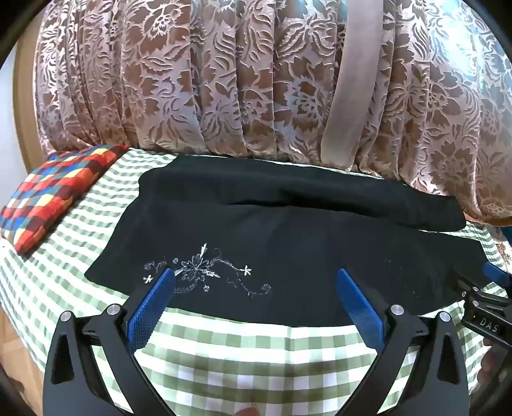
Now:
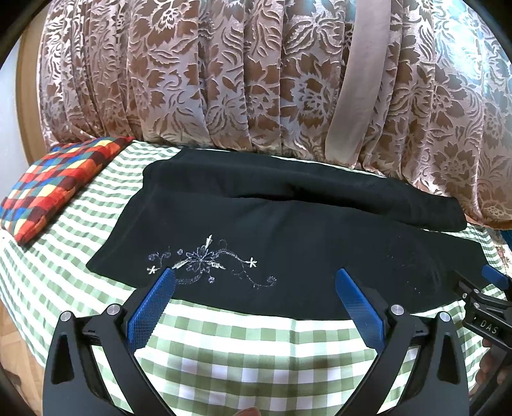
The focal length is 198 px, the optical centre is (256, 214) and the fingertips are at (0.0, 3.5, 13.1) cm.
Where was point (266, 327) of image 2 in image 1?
[261, 334]
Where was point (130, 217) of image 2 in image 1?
[126, 225]
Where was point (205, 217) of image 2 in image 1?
[201, 224]
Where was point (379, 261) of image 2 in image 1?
[377, 266]
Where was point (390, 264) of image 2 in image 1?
[389, 267]
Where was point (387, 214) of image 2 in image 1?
[385, 216]
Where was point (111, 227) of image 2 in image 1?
[108, 236]
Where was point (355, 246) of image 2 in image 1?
[351, 252]
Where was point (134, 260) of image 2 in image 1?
[131, 269]
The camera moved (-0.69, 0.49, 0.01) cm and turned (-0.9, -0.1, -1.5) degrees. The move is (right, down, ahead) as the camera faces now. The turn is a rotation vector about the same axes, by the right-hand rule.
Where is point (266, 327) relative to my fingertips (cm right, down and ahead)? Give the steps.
Match in image 1: (261, 334)
Lens distortion: too large to triangulate
Depth ≈ 15.4 cm
Right of the camera ≈ 0.9 cm
Down from the camera ≈ 10.0 cm
From the fingertips = (right, down, depth) - fingertips = (0.9, 10.0, 15.4) - (0.0, 3.5, 13.1) = (0.9, 6.5, 2.3) cm
Between the fingers? no
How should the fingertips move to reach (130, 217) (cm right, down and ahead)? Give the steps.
Match in image 1: (126, 225)
Lens distortion: too large to triangulate
Depth ≈ 24.7 cm
Right of the camera ≈ -18.4 cm
Down from the camera ≈ 0.4 cm
From the fingertips = (right, down, depth) - fingertips = (-18.4, 0.4, 24.7) - (0.0, 3.5, 13.1) = (-18.4, -3.1, 11.6) cm
Between the fingers? no
